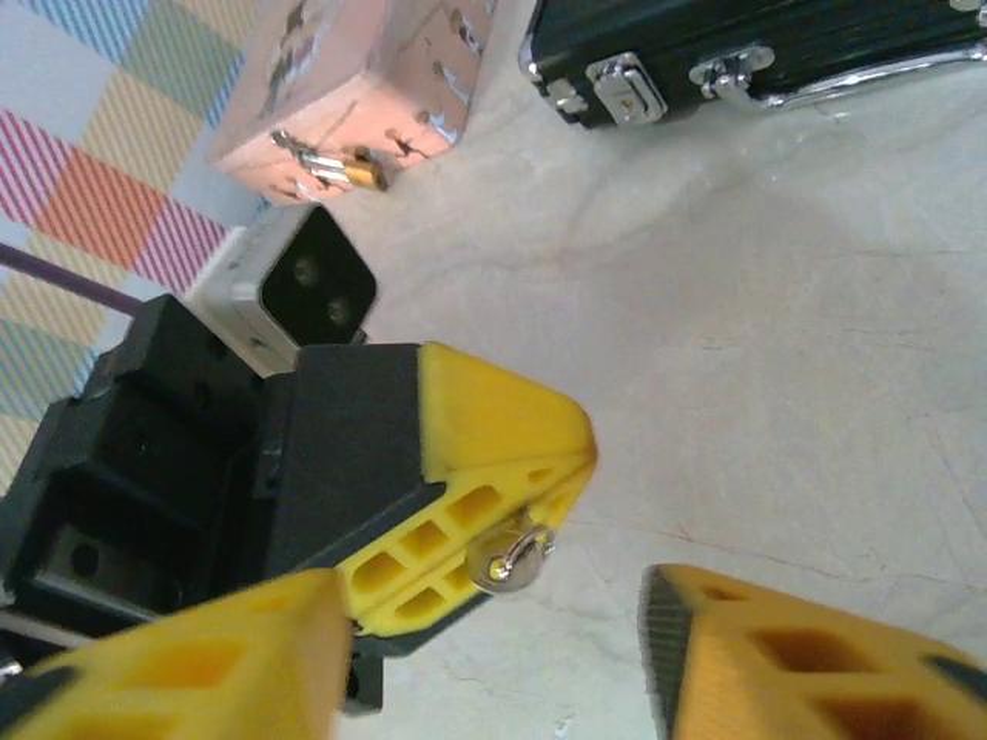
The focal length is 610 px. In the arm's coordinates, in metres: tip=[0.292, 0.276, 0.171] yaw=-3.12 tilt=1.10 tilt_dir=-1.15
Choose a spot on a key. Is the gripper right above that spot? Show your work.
Key: at (517, 558)
Spot straight below the gripper: (785, 652)
Offset right in the image ≈ -0.017 m
Offset up in the image ≈ 0.013 m
Image right, in the arm's axes = (cos(yaw), sin(yaw)) = (cos(-3.12), sin(-3.12)) = (-1.000, -0.022)
Image up, in the arm's axes = (-sin(yaw), cos(yaw)) = (0.022, -1.000)
Move = offset right × image right + offset up × image up = -0.017 × (-1.000, -0.022) + 0.013 × (0.022, -1.000) = (0.017, -0.013) m
Goal = tip + move = (0.292, 0.276) + (0.017, -0.013) = (0.309, 0.263) m
Distance to move = √(0.017² + (-0.013)²) = 0.021 m
Lined up (within 0.02 m)? 0.021 ≥ 0.02, so no
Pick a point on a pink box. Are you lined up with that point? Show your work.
Pink box: at (355, 77)
Spot straight below the gripper: (785, 652)
Offset right in the image ≈ -0.159 m
Offset up in the image ≈ 0.341 m
Image right, in the arm's axes = (cos(yaw), sin(yaw)) = (cos(-3.12), sin(-3.12)) = (-1.000, -0.022)
Image up, in the arm's axes = (-sin(yaw), cos(yaw)) = (0.022, -1.000)
Move = offset right × image right + offset up × image up = -0.159 × (-1.000, -0.022) + 0.341 × (0.022, -1.000) = (0.167, -0.338) m
Goal = tip + move = (0.292, 0.276) + (0.167, -0.338) = (0.459, -0.062) m
Distance to move = √(0.167² + (-0.338)²) = 0.377 m
Lined up (within 0.02 m)? 0.377 ≥ 0.02, so no
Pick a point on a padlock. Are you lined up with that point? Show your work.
Padlock: at (343, 167)
Spot straight below the gripper: (785, 652)
Offset right in the image ≈ -0.235 m
Offset up in the image ≈ 0.356 m
Image right, in the arm's axes = (cos(yaw), sin(yaw)) = (cos(-3.12), sin(-3.12)) = (-1.000, -0.022)
Image up, in the arm's axes = (-sin(yaw), cos(yaw)) = (0.022, -1.000)
Move = offset right × image right + offset up × image up = -0.235 × (-1.000, -0.022) + 0.356 × (0.022, -1.000) = (0.243, -0.351) m
Goal = tip + move = (0.292, 0.276) + (0.243, -0.351) = (0.535, -0.075) m
Distance to move = √(0.243² + (-0.351)²) = 0.427 m
Lined up (within 0.02 m)? 0.427 ≥ 0.02, so no
